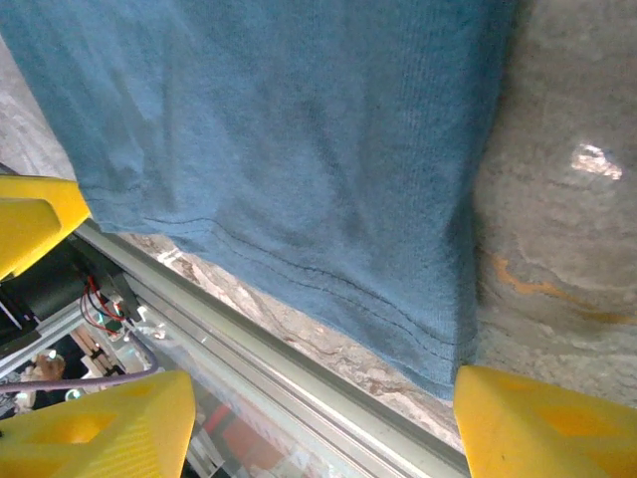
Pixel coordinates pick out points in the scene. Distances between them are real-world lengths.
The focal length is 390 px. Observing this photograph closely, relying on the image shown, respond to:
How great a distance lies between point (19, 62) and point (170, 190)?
9.3 centimetres

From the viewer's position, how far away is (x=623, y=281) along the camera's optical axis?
0.214 ft

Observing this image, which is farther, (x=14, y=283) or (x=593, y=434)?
(x=14, y=283)

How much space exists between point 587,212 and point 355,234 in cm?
4.7

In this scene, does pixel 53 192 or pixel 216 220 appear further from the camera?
pixel 53 192

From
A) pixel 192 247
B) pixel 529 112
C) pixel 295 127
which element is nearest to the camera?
pixel 529 112

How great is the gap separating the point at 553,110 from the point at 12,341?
1.381 feet

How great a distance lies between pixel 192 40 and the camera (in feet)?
0.31

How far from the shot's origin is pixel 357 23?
2.59 inches

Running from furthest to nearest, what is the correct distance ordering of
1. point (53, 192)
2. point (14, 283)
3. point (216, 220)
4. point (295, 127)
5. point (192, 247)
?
1. point (14, 283)
2. point (53, 192)
3. point (192, 247)
4. point (216, 220)
5. point (295, 127)

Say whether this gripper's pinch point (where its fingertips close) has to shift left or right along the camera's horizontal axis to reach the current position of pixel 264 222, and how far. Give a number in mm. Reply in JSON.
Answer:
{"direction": "left", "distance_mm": 18}

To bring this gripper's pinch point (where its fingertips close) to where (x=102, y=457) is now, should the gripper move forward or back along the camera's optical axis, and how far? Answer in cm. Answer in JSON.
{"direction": "back", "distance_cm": 3.6}

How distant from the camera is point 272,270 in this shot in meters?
0.13

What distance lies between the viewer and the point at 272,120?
9.3 centimetres

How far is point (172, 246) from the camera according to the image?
0.21 metres

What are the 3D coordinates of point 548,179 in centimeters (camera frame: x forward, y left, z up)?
(6.4, -3.8, 1.0)

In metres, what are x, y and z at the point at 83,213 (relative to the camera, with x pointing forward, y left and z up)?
(0.213, 0.131, 0.014)

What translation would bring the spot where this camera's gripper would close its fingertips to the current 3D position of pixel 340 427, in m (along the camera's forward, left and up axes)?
(0.097, -0.009, -0.057)

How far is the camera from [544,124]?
6.0 centimetres

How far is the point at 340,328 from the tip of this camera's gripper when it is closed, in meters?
0.03

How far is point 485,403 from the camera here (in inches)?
3.07

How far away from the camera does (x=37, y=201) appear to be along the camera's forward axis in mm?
158

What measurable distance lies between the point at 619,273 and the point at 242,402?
287 millimetres

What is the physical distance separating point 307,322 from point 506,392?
0.09 m

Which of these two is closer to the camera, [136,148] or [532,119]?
[532,119]

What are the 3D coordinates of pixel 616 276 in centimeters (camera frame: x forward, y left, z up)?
(6.6, -5.1, -0.6)

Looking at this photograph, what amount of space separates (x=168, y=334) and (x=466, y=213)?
0.32 meters
